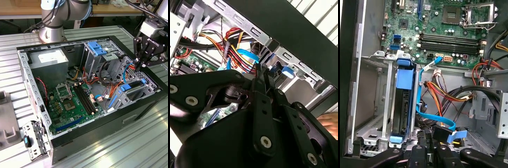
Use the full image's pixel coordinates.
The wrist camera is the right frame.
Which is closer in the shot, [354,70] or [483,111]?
[354,70]

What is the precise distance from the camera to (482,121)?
0.313 meters

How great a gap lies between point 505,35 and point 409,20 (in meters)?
0.224

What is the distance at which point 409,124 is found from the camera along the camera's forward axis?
200 millimetres

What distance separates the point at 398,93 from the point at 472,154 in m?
0.121

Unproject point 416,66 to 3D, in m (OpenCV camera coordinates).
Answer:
(-0.011, -0.025, 0.203)

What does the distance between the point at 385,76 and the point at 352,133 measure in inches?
7.38

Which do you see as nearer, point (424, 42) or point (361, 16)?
point (361, 16)

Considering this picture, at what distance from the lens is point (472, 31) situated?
0.335 meters

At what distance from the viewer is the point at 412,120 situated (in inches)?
7.92

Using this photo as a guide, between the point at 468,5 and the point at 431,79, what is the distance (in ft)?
0.636

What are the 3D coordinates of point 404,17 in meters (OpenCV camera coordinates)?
(-0.047, -0.160, 0.331)

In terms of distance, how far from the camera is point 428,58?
0.332 metres

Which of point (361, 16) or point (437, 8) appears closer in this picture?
point (361, 16)

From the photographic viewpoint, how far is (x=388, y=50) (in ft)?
1.078

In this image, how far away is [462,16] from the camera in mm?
334

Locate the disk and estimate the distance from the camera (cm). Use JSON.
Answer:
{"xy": [401, 107], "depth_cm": 19.5}

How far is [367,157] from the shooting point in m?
0.177
